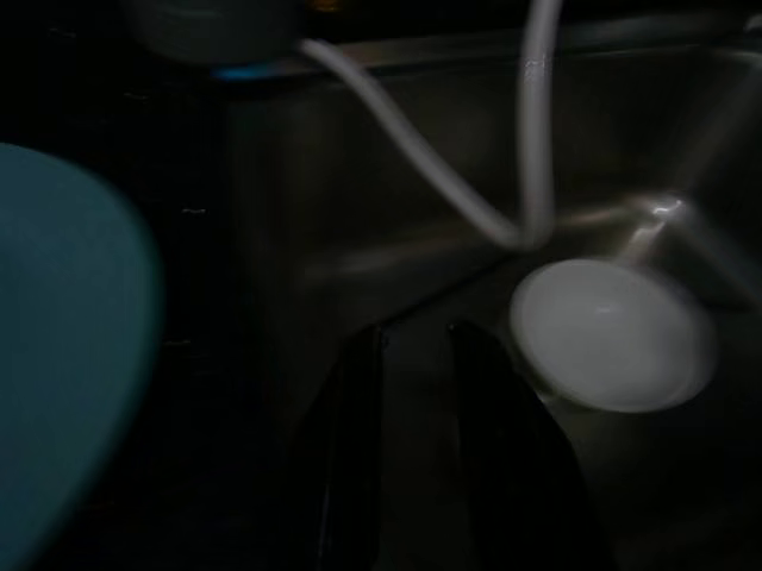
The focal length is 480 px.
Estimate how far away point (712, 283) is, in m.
0.484
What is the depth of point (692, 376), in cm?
39.6
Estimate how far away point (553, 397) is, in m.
0.400
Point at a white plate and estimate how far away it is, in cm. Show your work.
Position in the image: (613, 336)
Edge pixels: (510, 324), (716, 347)
Span in the image = sqrt((716 - 510)^2 + (347 - 324)^2) = 207 px
Real span ≈ 19.2 cm
Depth = focal length * real span / span in the image = 480 * 19.2 / 207 = 44.5 cm
